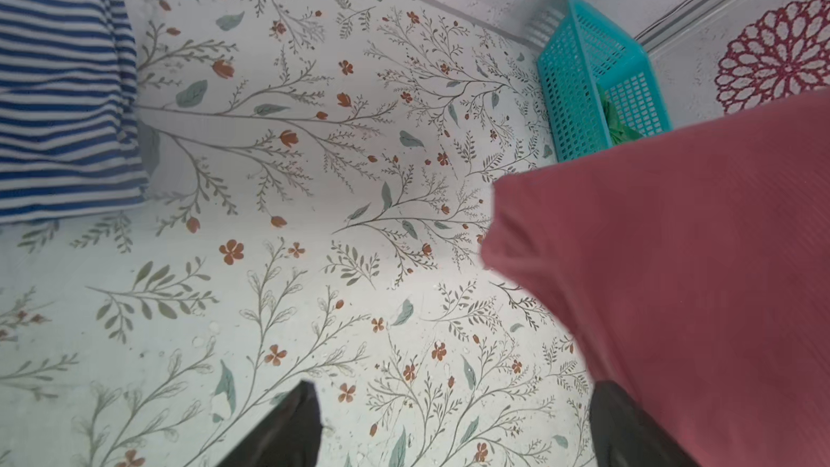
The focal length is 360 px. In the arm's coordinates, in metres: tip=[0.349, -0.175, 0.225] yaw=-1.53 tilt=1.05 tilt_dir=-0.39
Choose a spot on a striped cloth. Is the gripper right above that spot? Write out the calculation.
Striped cloth: pixel (59, 151)
Going straight down, the gripper lands at: (273, 389)
Gap right in the image: about -0.148 m
Gap up in the image: about 0.124 m
Image right, in the arm's axes = (cos(yaw), sin(yaw)) = (cos(-1.53), sin(-1.53)) = (0.041, -0.999)
Image up, in the arm's axes = (-sin(yaw), cos(yaw)) = (0.999, 0.041)
Move = gap right * image right + gap up * image up = -0.148 * (0.041, -0.999) + 0.124 * (0.999, 0.041) = (0.118, 0.153) m
Goal = tip + move = (0.349, -0.175) + (0.118, 0.153) = (0.467, -0.022) m
Distance to move = sqrt(0.118^2 + 0.153^2) = 0.193 m
Lined up (within 0.02 m)? 0.193 >= 0.02, so no
